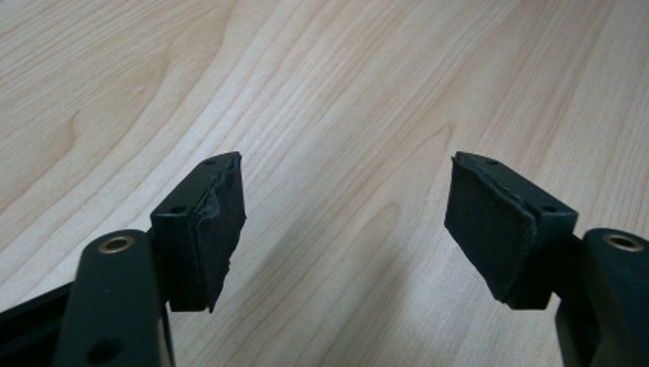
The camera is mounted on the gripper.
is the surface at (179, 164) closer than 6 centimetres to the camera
no

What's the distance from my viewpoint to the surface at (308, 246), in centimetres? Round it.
~12 centimetres

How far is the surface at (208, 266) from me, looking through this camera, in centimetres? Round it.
~8 centimetres

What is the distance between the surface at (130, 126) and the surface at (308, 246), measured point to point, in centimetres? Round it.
~9 centimetres

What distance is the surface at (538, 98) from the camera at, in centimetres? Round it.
~16 centimetres

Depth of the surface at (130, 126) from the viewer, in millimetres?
~140 millimetres

